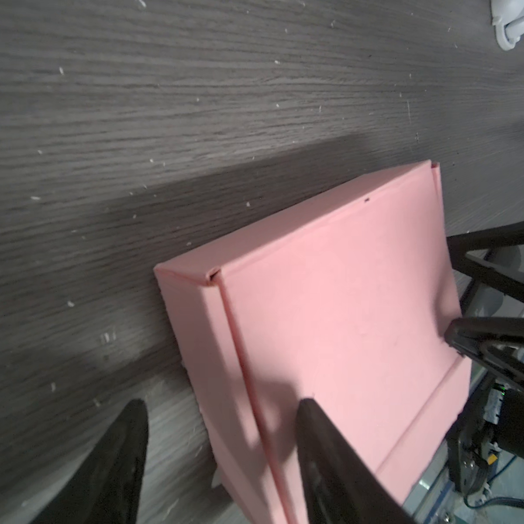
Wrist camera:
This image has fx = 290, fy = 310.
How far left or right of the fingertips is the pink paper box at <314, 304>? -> Estimate: 1.4 in to the right.
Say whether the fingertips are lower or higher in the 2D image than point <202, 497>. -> In the 2D image, the fingertips appear higher than point <202, 497>.
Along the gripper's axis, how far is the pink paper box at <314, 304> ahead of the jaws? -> The pink paper box at <314, 304>: 0.9 in.
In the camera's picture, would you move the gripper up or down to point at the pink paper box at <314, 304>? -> That's a move up.
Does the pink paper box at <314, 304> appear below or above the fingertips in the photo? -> In the photo, the pink paper box at <314, 304> is above the fingertips.
